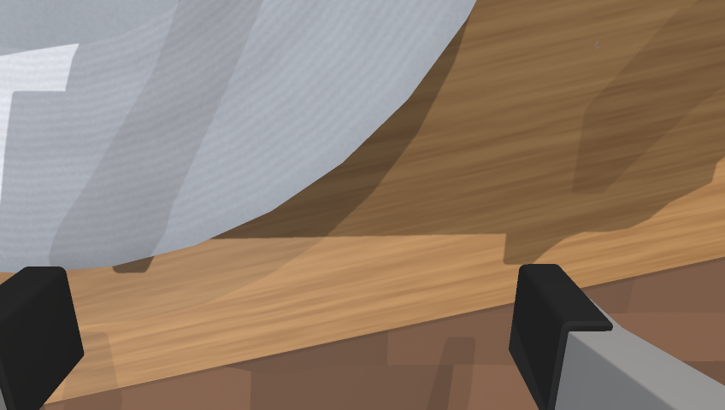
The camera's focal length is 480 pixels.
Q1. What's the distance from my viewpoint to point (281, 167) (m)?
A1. Approximately 0.09 m.

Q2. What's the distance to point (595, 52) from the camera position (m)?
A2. Approximately 0.10 m.

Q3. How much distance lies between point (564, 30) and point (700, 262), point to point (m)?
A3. Approximately 0.07 m.

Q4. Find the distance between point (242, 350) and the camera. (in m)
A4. Approximately 0.12 m.

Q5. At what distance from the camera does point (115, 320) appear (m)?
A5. Approximately 0.12 m.

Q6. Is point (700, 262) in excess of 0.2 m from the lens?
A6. No.

